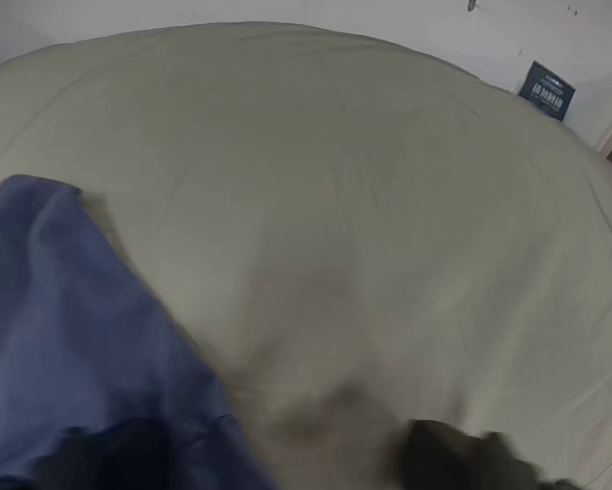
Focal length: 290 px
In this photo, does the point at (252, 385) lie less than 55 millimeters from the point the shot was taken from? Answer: no
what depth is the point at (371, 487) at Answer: Around 78 millimeters.
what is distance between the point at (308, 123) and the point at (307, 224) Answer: I get 105 millimeters.
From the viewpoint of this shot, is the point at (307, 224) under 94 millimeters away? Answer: no
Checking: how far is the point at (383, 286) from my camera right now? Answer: About 130 millimeters from the camera.
